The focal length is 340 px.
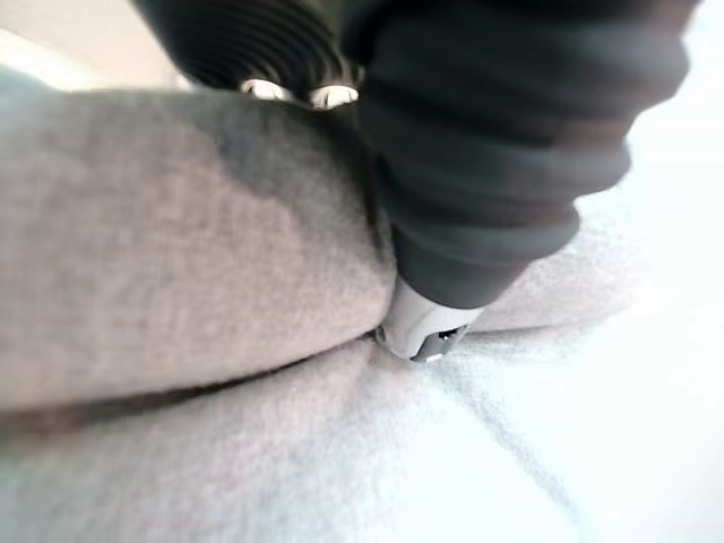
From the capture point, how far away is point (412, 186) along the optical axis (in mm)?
64

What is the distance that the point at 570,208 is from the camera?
6.5 centimetres

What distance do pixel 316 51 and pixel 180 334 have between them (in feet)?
0.253

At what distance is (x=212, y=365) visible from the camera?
0.071m

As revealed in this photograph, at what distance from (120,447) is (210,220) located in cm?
4.7

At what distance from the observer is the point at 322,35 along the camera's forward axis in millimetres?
85

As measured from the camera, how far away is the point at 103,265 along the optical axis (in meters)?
0.059

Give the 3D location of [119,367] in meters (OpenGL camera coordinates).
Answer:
(-0.046, -0.016, -0.062)

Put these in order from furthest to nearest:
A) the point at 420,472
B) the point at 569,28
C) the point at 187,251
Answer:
the point at 420,472 → the point at 187,251 → the point at 569,28

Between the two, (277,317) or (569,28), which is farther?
(277,317)

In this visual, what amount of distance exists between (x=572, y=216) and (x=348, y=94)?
0.239 feet

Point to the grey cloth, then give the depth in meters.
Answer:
[171,260], 0.063 meters

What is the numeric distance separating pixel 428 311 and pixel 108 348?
0.200ft

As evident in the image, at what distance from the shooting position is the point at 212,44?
0.085 meters

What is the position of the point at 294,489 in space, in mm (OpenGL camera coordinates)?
(-16, -45, -75)

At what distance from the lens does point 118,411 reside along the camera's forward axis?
0.234 ft

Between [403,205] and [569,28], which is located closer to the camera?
[569,28]

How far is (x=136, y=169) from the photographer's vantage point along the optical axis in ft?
0.202
